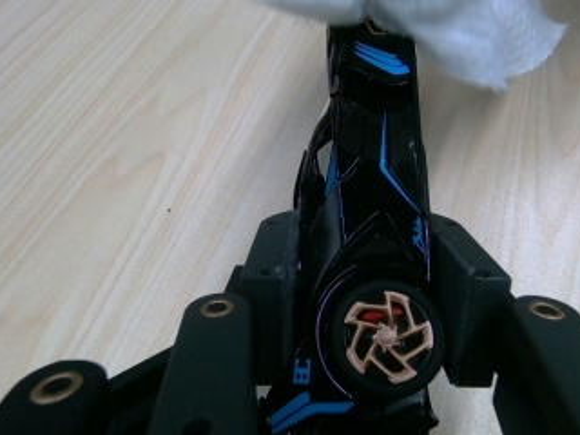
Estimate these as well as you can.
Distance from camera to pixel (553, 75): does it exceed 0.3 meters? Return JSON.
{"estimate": false}
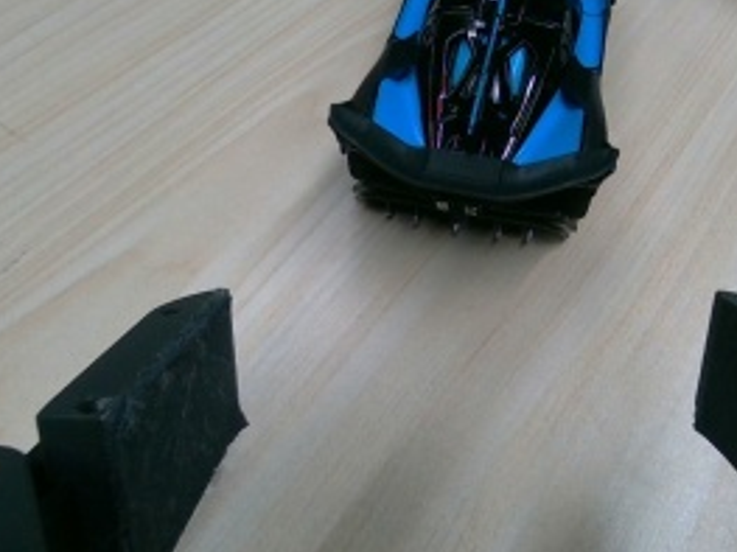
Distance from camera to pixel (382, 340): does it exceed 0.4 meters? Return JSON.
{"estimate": false}
